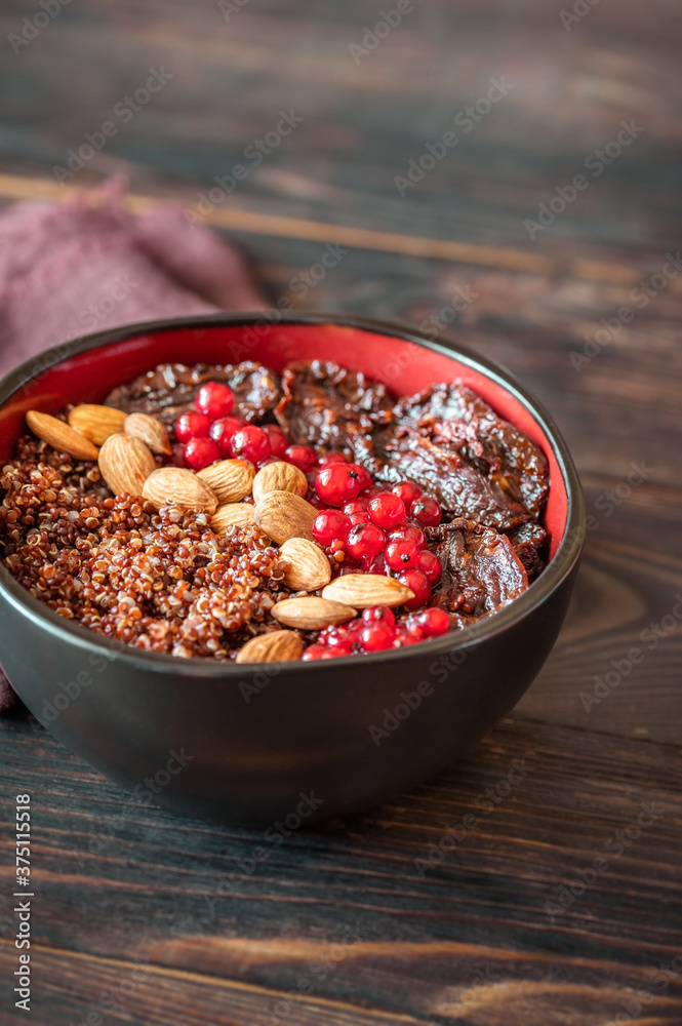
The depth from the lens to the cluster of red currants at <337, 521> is 38.9 centimeters.
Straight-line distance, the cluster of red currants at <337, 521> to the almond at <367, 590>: 2.4 centimeters.
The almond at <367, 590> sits 37.2 centimeters from the camera.
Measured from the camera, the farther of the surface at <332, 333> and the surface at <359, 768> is the surface at <332, 333>.
